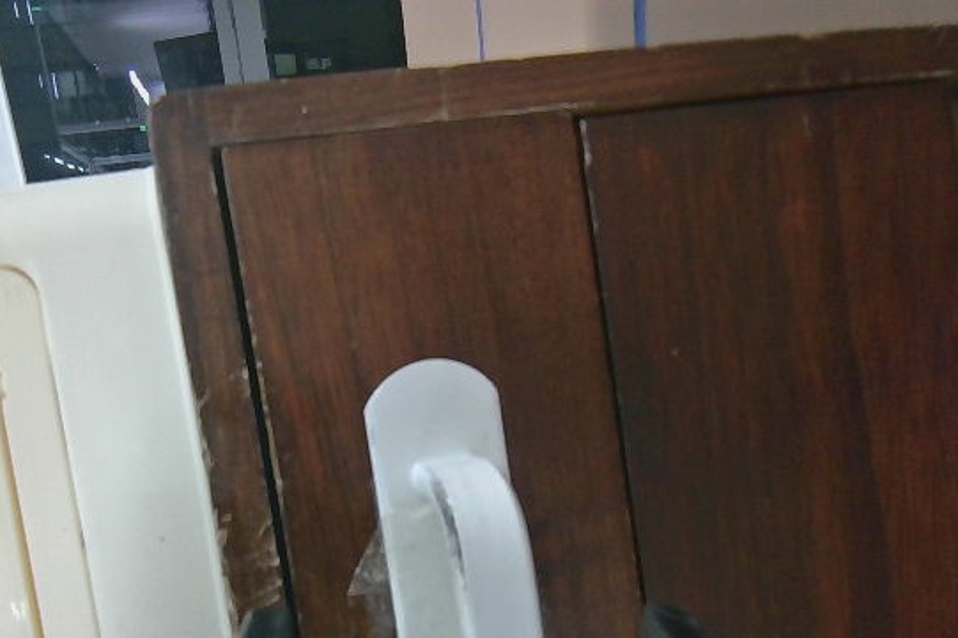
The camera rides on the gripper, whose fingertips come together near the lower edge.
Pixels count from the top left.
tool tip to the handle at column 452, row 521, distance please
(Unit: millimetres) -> 23 mm
